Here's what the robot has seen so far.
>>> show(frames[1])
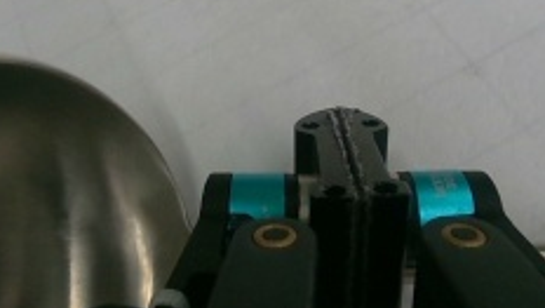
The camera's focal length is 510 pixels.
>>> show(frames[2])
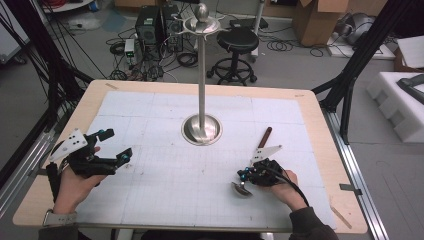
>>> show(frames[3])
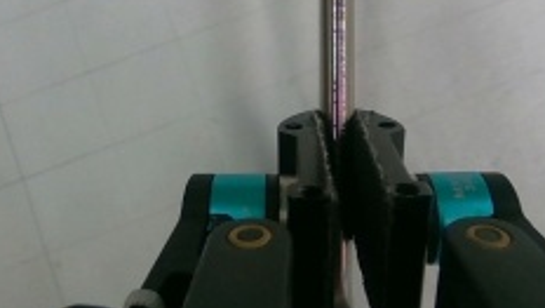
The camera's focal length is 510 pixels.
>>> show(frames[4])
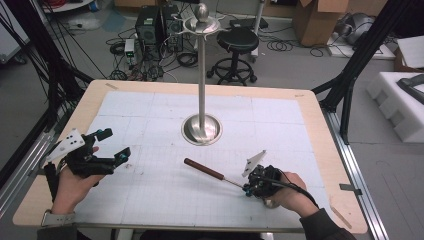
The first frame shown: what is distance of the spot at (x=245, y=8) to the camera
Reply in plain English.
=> Approximately 13.2cm.
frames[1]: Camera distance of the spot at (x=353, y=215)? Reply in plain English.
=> 7.5cm or so.
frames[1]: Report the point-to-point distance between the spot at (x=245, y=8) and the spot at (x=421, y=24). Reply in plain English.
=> Roughly 4.5cm.
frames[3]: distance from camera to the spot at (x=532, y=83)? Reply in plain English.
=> The camera is 12.3cm from the spot at (x=532, y=83).
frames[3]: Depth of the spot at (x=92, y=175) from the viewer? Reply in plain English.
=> 12.8cm from the camera.
